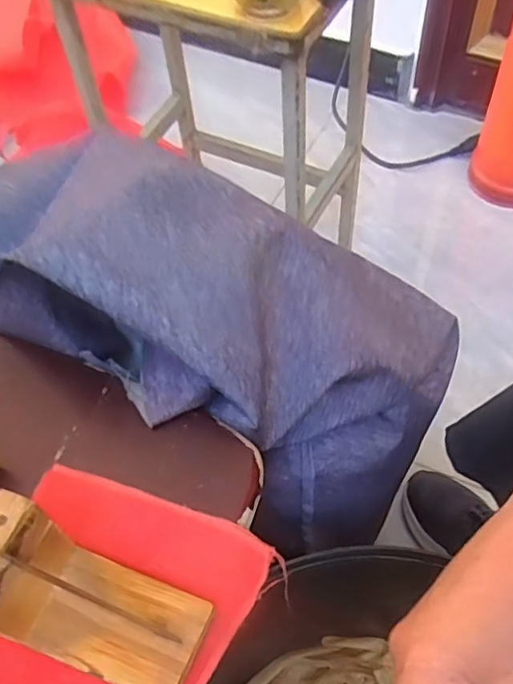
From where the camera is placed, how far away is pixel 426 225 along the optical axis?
3.808 ft

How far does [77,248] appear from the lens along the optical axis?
37.6 centimetres

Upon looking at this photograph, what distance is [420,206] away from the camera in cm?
118.9

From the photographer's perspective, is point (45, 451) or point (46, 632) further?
point (45, 451)

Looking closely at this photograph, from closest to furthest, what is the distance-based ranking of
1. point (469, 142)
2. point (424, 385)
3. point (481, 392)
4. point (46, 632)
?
point (46, 632), point (424, 385), point (481, 392), point (469, 142)

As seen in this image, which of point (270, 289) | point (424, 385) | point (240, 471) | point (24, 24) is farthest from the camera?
point (24, 24)

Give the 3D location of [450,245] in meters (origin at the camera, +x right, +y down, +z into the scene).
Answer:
(0.354, -0.147, 1.133)

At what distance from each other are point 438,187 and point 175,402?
96.9 centimetres

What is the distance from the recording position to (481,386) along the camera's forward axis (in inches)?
36.37

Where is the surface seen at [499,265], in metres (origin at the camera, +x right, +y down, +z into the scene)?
(0.436, -0.114, 1.101)

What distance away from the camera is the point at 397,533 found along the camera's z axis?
2.584 feet

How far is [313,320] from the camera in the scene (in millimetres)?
431

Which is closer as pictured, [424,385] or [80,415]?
[80,415]

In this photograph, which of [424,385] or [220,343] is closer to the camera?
[220,343]

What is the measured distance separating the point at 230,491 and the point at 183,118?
0.835 metres

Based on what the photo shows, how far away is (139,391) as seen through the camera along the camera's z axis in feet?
1.344

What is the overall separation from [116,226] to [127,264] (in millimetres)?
26

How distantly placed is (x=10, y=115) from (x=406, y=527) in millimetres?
1099

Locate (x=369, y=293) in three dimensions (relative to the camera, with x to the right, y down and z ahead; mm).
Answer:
(89, -27, 476)

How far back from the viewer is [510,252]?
112.0 centimetres

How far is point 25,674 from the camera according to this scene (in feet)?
0.941

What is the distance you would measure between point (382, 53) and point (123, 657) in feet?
4.210

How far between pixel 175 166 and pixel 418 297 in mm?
212
